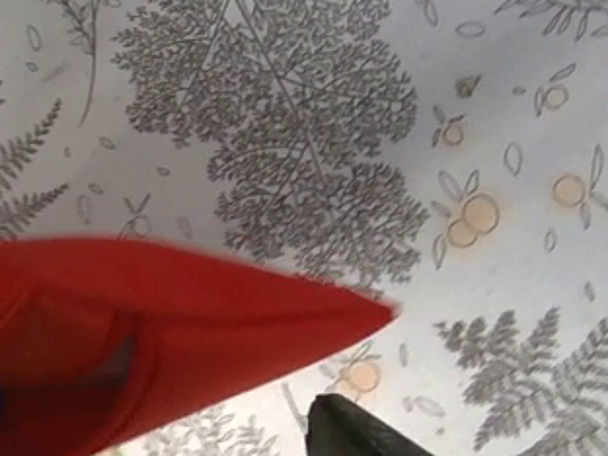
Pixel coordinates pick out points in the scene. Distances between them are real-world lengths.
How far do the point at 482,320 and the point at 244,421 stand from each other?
81 millimetres

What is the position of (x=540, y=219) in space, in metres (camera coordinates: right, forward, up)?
(0.066, 0.261, 0.002)

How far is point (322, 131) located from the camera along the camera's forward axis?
0.268 m

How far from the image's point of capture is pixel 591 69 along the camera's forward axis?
25.6cm

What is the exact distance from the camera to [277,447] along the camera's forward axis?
277 mm

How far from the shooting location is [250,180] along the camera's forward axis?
0.272m

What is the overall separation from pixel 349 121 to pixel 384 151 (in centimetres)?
1.4

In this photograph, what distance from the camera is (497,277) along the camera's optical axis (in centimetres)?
26.3

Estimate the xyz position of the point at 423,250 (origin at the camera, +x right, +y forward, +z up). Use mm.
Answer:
(35, 266, -7)

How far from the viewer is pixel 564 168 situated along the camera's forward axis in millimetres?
259

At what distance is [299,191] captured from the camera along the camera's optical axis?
0.886 ft

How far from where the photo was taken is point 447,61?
0.856 feet

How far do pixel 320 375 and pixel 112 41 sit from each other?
0.417 ft

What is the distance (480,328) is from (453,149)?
5.4 cm

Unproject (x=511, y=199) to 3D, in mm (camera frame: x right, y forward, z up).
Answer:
(58, 261, 7)

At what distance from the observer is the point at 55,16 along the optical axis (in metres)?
0.277

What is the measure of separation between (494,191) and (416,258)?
29 mm
